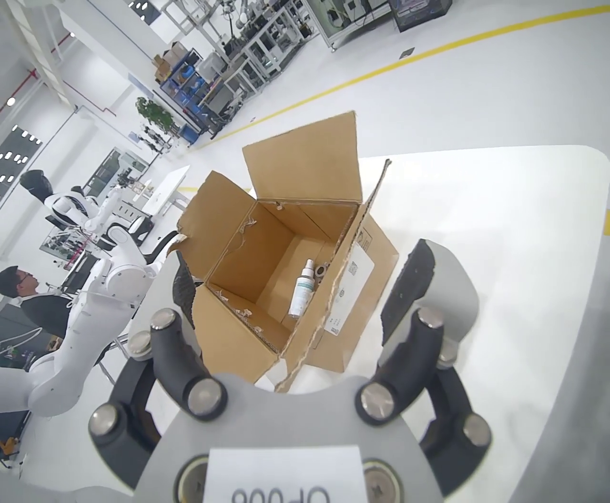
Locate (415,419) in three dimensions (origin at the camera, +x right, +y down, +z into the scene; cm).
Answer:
(16.2, 23.1, 28.7)

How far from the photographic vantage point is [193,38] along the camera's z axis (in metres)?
4.791

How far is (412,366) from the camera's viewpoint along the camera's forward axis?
0.213 feet

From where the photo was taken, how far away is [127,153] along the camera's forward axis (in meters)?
5.749

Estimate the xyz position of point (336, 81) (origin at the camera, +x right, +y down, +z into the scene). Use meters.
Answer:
(0.467, -1.822, 2.434)

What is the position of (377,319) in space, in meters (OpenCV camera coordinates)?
(0.142, 0.127, 0.390)

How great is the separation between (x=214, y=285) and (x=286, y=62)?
17.236ft

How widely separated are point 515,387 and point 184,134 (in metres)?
6.709

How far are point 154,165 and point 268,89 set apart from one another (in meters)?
3.822

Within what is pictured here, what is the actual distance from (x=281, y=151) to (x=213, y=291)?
30.5 cm

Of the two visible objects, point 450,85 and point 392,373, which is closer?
point 392,373

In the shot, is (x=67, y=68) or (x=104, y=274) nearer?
(x=104, y=274)

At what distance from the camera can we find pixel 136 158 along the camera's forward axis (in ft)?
19.309

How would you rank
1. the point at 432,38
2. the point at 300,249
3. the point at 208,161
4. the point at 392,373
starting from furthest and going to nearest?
the point at 208,161 → the point at 432,38 → the point at 300,249 → the point at 392,373

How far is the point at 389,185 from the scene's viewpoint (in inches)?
20.08

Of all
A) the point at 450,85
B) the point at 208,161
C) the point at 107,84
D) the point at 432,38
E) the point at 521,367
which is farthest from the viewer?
the point at 107,84

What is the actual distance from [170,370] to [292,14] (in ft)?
19.736

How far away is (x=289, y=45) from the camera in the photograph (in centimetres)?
423.5

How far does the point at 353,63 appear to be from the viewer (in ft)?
7.870

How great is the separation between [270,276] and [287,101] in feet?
10.885

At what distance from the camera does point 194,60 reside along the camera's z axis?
193.38 inches

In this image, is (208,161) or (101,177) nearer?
(208,161)

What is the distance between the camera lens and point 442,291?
78 millimetres
